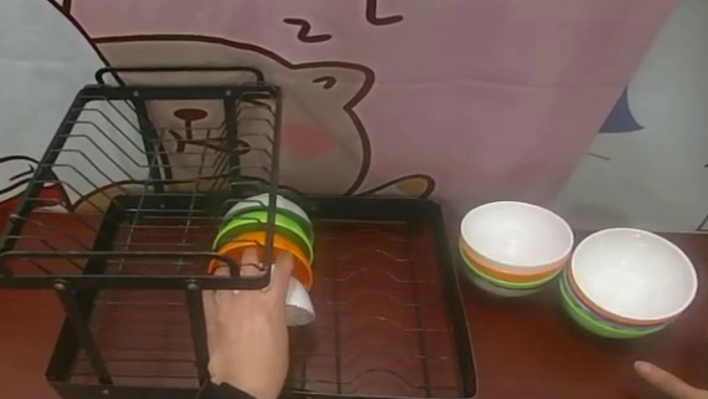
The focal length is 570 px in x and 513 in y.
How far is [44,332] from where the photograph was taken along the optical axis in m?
0.623

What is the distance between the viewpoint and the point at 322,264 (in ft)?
2.340

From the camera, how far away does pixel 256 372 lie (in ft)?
1.517

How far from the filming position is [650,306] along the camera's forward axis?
0.608 metres

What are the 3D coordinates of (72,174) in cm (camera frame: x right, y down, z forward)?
(-39.0, -4.0, 75.8)

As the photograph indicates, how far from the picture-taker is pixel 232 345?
47.4cm

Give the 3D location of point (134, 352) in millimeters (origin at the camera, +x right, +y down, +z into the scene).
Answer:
(-246, 189, 609)

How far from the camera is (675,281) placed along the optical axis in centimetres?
61.2

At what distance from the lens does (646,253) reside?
61.5cm

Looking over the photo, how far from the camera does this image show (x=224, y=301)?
1.666ft

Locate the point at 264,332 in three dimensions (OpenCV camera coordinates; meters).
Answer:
(-0.077, 0.126, 0.483)

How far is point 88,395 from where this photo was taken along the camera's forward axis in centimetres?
53.1
